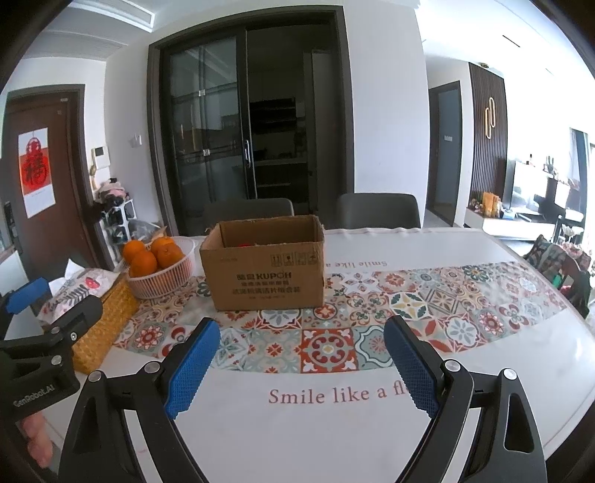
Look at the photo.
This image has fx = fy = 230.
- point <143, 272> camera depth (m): 0.5
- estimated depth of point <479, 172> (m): 2.1
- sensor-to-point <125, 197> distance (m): 1.5
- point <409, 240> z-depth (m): 0.7
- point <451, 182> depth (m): 2.6
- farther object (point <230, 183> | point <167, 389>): point <230, 183>
